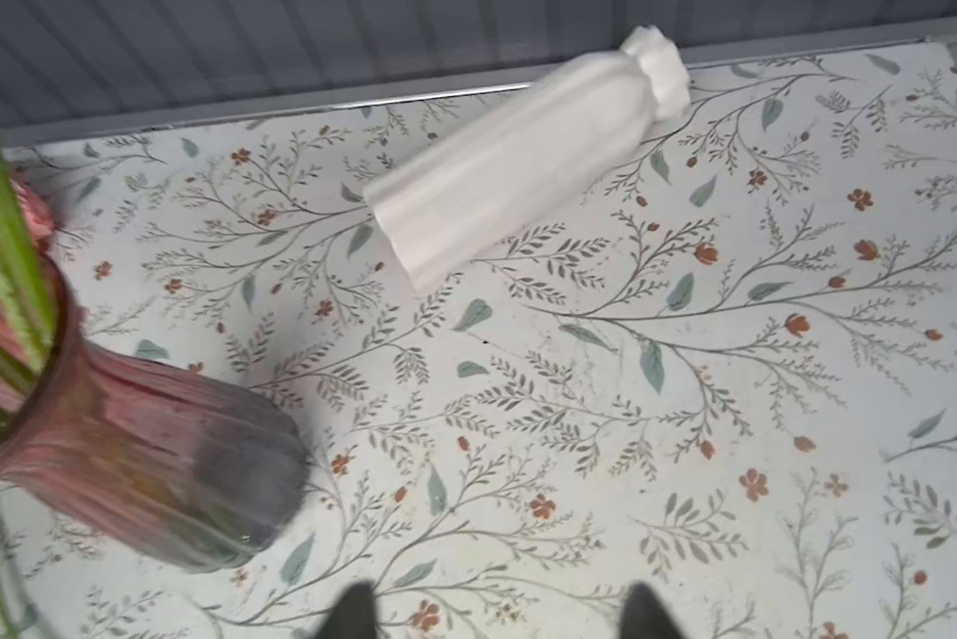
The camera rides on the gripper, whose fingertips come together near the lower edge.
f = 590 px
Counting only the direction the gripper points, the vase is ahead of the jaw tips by 6.0 inches.
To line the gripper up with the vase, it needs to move 6.3 inches to the left.
